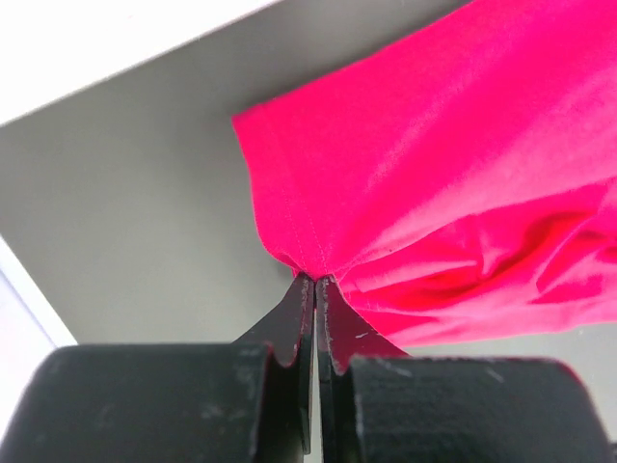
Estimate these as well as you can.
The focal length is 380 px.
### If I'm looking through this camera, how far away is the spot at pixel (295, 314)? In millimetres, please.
Approx. 97 millimetres

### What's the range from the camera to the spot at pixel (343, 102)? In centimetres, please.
Approx. 22.8 centimetres

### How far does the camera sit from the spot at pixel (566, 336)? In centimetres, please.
Approx. 31.9 centimetres

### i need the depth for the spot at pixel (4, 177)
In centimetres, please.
Approx. 26.1 centimetres

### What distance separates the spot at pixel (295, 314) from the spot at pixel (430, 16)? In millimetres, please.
Approx. 215 millimetres

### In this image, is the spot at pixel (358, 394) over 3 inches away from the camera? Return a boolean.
False

